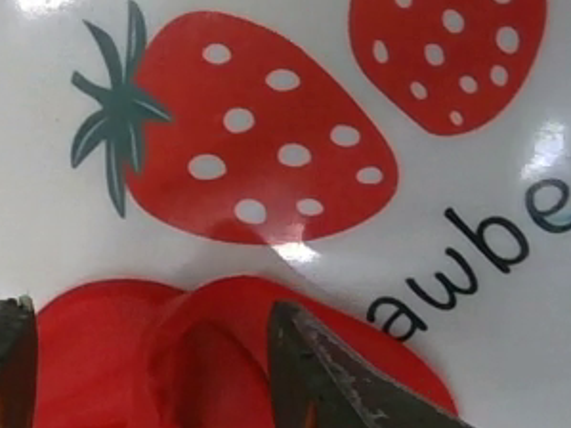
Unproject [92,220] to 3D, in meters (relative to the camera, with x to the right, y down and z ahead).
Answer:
(-0.041, 0.001, 0.172)

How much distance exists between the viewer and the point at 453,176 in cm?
15.5

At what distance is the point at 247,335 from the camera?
172 millimetres

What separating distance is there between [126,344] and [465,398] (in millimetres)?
71

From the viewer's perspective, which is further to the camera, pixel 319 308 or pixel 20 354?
pixel 319 308

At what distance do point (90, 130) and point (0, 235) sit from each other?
36 mm

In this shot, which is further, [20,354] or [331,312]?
[331,312]

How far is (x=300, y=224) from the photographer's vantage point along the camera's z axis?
16.5 cm

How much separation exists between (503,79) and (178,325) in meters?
0.080

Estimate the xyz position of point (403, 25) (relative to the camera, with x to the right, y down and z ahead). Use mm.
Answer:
(20, -32, 145)

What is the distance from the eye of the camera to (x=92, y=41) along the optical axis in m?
0.156

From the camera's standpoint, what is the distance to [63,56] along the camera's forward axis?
0.519 ft

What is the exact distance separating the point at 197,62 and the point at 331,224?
0.041 m

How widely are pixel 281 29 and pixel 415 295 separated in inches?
2.28

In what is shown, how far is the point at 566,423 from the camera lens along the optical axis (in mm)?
172

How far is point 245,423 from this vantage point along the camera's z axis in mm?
181

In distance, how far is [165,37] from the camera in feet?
0.503

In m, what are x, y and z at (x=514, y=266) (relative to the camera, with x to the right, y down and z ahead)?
(0.042, 0.010, 0.160)

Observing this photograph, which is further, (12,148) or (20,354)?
(12,148)

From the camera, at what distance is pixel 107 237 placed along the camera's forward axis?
0.174 metres
